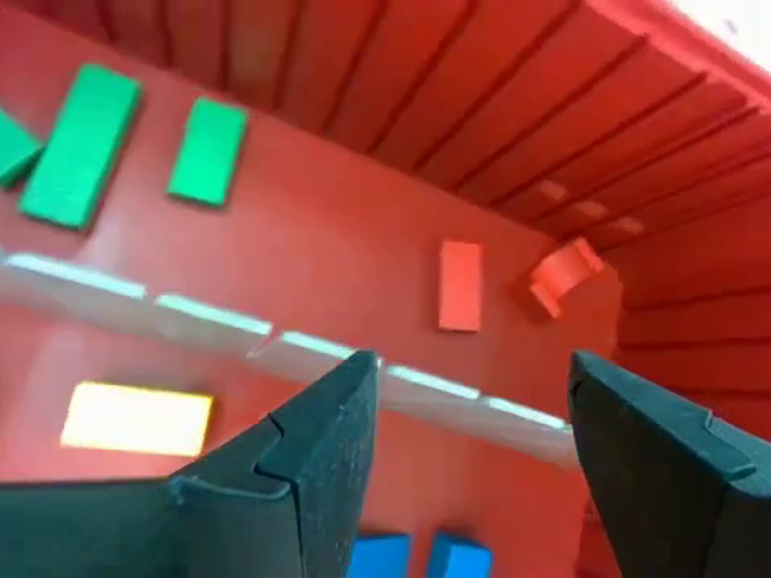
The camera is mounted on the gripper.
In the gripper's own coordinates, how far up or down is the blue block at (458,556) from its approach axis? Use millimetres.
You'd move 207mm down.

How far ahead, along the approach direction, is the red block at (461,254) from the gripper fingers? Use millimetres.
247mm.

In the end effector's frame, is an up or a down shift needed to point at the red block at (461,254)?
Move down.

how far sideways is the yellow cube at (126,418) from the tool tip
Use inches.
Something like 6.5in left.

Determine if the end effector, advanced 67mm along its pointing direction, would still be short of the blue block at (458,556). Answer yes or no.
Yes

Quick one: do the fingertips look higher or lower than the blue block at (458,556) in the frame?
The fingertips are higher in the frame.

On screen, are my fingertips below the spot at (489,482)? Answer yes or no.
No.

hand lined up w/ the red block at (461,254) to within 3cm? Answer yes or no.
No

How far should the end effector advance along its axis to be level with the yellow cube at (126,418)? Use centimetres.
Around 12.2cm forward.

